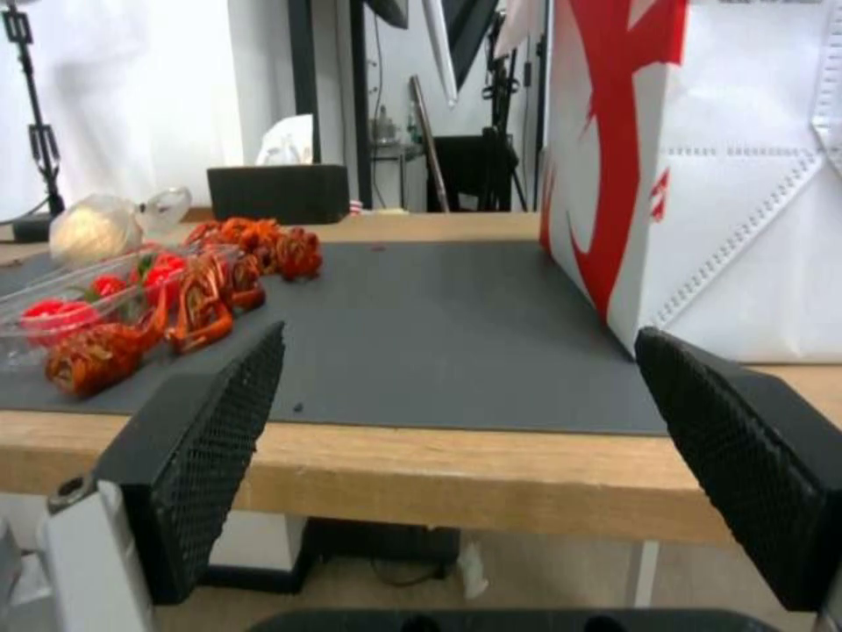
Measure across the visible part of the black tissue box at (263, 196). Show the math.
Real size ≈ 23.9 cm
Endpoints: (211, 198), (348, 193)
Size in pixels = √((348 - 211)² + (198 - 193)²) = 137 px
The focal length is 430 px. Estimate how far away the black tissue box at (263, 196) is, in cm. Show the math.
Distance from the camera = focal length · real size / size in pixels = 430 · 23.9 / 137 = 75.0 cm
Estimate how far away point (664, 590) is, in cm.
107.4
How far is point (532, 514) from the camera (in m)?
0.186
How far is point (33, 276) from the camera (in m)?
0.500
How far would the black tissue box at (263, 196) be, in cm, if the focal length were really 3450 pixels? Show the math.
Distance from the camera = focal length · real size / size in pixels = 3450 · 23.9 / 137 = 601.9 cm
